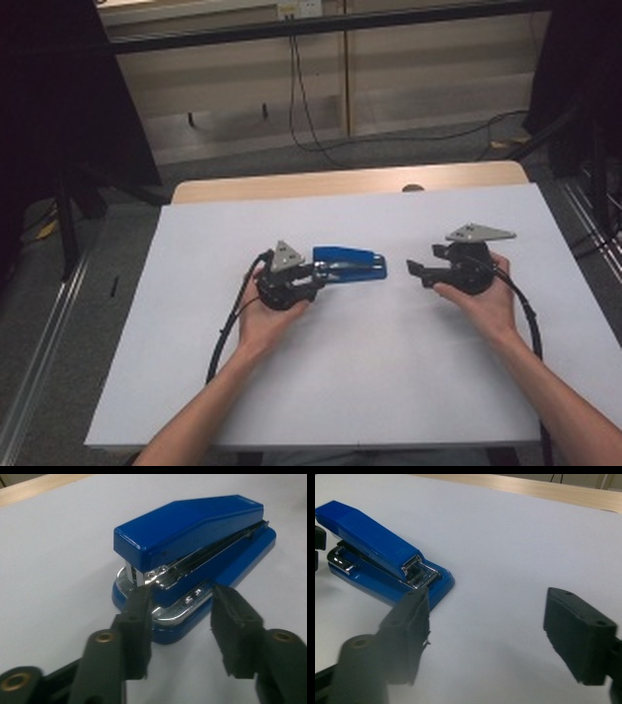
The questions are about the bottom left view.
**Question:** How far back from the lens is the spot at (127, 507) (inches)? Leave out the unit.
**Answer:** 8.5

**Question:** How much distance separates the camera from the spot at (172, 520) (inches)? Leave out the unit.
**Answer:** 4.0

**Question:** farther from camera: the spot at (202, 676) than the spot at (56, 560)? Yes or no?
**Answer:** no

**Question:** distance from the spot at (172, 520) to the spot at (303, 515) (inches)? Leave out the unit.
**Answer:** 6.7

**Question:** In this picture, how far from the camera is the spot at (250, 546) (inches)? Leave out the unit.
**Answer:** 6.2

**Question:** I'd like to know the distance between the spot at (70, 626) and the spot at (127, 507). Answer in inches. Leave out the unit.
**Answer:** 5.3

